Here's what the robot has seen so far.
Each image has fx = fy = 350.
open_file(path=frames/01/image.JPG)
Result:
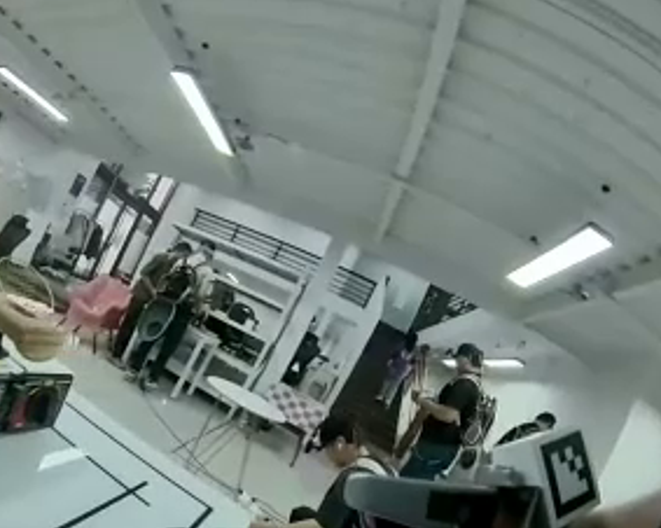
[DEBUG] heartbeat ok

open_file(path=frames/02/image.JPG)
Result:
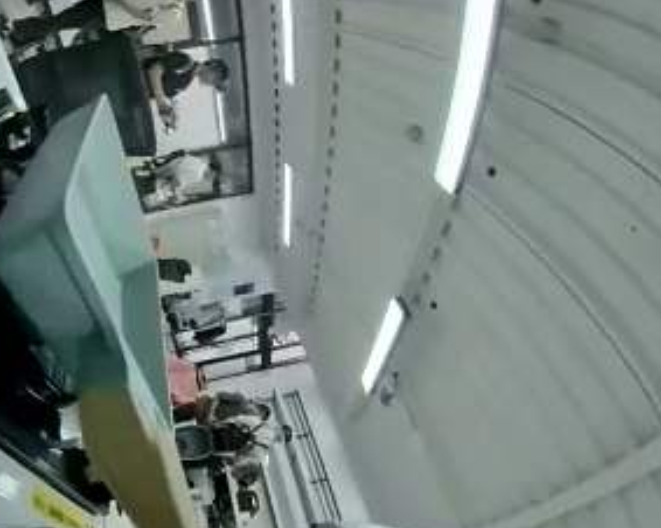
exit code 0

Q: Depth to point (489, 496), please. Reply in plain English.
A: It's 8.0 ft away.
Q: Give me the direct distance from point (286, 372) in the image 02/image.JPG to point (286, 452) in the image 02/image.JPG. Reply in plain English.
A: Roughly 3.8 ft in a straight line.
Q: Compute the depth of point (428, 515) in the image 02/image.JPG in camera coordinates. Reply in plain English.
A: Maybe 10.1 ft.
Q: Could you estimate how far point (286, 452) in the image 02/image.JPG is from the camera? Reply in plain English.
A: Point (286, 452) in the image 02/image.JPG sits about 12.3 ft away.
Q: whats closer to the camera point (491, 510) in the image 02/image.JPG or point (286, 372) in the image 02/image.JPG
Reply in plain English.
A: I'd say point (491, 510) in the image 02/image.JPG.
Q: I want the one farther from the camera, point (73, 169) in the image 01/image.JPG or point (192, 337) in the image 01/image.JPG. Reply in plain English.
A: Farther: point (73, 169) in the image 01/image.JPG
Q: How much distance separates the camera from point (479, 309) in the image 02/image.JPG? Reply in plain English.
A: 8.5 ft, roughly.
